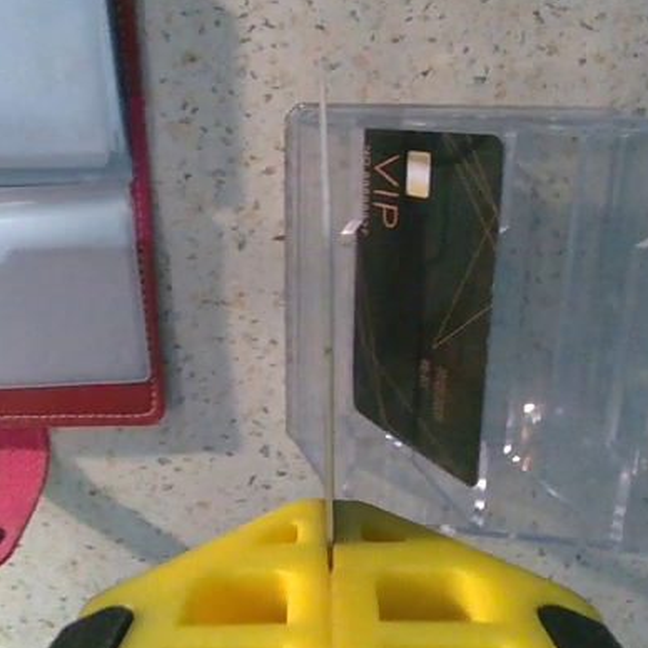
Prompt: If I'm looking into the lens and want the dark card at (428, 301) moved next to the thin card at (328, 217), do I move it to my right or left?
Response: Right

Prompt: If the dark card at (428, 301) slides right in the image, does the sideways gap between it and the thin card at (328, 217) get smaller?
Response: No

